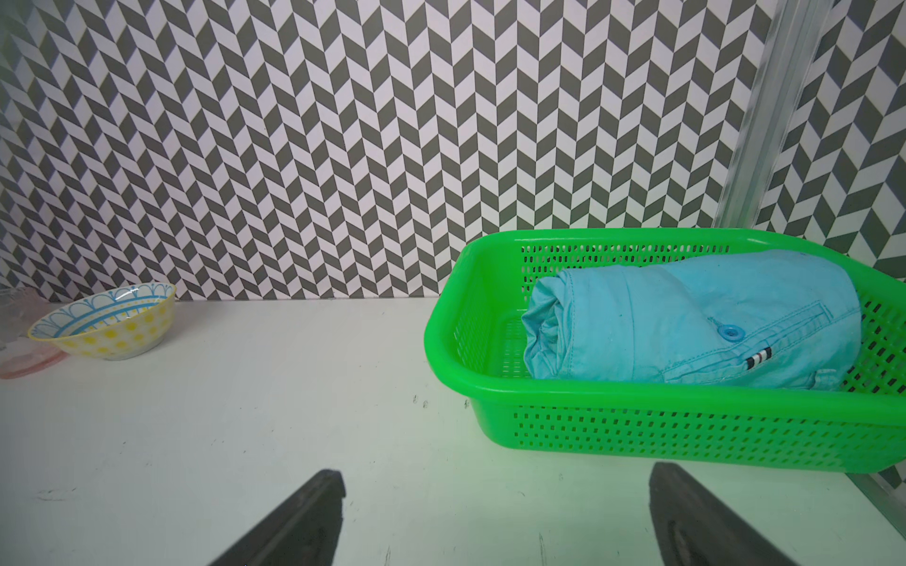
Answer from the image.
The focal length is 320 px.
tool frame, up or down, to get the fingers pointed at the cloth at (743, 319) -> It's down in the gripper's frame.
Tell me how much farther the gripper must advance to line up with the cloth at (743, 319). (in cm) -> 14 cm or so.
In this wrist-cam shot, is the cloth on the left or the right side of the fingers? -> Right for the cloth.
